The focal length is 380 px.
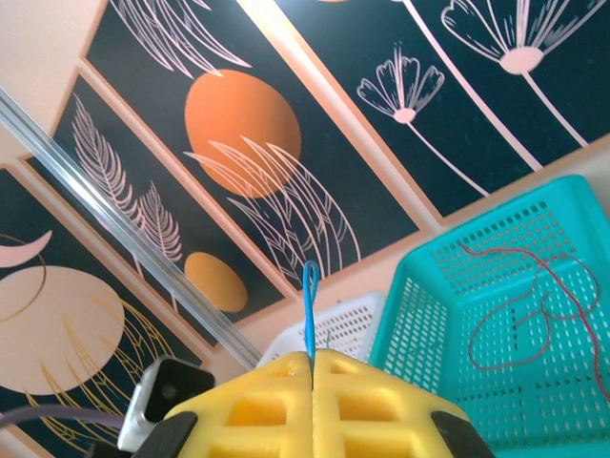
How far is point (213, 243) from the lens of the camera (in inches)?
32.54

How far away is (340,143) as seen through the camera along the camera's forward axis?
0.586 metres

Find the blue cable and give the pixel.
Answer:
[310, 309]

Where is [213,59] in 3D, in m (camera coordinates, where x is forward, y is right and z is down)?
(0.593, -0.144, -0.274)

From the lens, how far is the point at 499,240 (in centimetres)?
50.9

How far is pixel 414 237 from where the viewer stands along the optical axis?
2.039ft

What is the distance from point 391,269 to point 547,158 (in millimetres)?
297

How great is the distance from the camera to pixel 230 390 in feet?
0.234

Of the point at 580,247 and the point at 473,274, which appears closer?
the point at 580,247

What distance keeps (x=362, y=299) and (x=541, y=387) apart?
0.846 ft

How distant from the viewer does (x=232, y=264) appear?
0.839 m

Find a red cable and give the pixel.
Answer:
[545,264]

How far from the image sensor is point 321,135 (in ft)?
1.940

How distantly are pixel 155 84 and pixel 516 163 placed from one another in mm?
596

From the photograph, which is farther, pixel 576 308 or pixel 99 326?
pixel 99 326

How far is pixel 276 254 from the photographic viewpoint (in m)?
0.769

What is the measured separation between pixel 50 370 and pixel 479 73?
2.834 ft

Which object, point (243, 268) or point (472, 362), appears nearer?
point (472, 362)

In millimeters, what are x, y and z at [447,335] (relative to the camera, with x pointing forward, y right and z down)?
(524, 199, 143)
